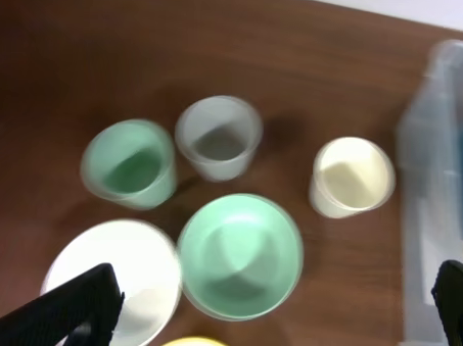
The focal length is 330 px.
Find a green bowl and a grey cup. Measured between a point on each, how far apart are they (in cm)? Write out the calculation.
Green bowl: at (240, 243), depth ≈ 37.4 cm
Grey cup: at (220, 122), depth ≈ 38.6 cm
Gap in the image plane ≈ 13.9 cm
Depth gap = 38.6 - 37.4 = 1.2 cm
Distance = sqrt(gap in the image plane^2 + depth gap^2) = sqrt(13.9^2 + 1.2^2) = 14.0 cm
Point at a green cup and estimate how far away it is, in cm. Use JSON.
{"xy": [129, 167], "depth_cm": 37.8}
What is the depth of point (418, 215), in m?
0.381
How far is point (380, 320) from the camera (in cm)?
35.9
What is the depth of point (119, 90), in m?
0.438
